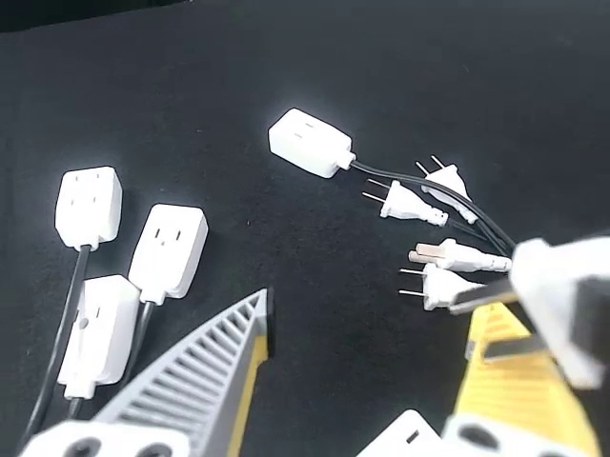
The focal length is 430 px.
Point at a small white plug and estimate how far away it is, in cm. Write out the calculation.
Location: (452, 256)
Edge pixels: (457, 270), (463, 245)
Apparent size = √((463 − 457)² + (270 − 245)²) = 26 px
Physical size ≈ 1.4 cm
Depth = focal length × physical size / apparent size = 430 × 1.4 / 26 = 23.2 cm
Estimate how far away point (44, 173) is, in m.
0.280
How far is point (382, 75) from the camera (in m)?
0.336
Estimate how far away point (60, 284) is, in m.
0.237
